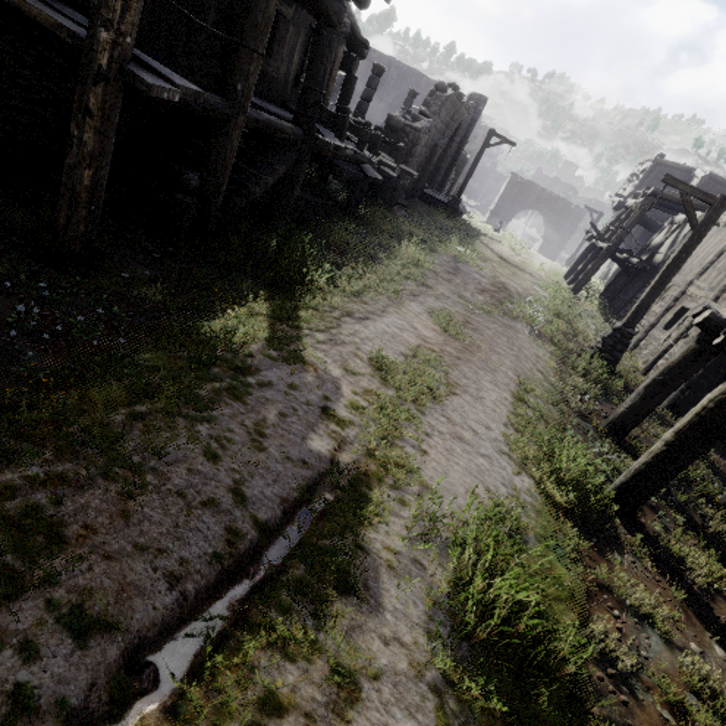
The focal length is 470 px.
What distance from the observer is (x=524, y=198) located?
4176cm

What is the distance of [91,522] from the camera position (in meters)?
3.14

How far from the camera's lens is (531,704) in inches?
129

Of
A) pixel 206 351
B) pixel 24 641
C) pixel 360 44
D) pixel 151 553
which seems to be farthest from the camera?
pixel 360 44

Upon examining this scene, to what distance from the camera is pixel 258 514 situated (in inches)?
149

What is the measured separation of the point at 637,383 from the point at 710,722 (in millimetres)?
9667

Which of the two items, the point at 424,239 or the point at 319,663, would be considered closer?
the point at 319,663

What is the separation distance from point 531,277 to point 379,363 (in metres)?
14.4

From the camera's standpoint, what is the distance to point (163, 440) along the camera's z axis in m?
3.91

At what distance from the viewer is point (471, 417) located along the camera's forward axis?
6.44 meters

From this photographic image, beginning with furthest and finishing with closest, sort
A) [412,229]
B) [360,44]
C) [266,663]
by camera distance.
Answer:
[412,229], [360,44], [266,663]

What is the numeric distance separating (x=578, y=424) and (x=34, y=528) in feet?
26.3

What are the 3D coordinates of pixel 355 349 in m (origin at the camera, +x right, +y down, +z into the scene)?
(-0.09, -0.20, 6.67)

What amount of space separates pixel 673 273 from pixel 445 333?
6.47 m

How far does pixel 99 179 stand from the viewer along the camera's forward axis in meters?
5.49

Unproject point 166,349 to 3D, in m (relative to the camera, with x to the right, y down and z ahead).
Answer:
(-2.04, -0.15, 4.98)

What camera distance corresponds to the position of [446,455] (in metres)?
5.43

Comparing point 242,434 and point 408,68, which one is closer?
point 242,434

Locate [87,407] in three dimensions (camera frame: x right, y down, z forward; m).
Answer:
(-2.25, 0.35, 3.95)

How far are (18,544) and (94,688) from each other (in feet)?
3.00

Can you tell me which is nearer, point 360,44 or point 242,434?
point 242,434

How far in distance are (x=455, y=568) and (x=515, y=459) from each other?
8.41 feet

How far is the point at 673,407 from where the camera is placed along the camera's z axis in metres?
11.3
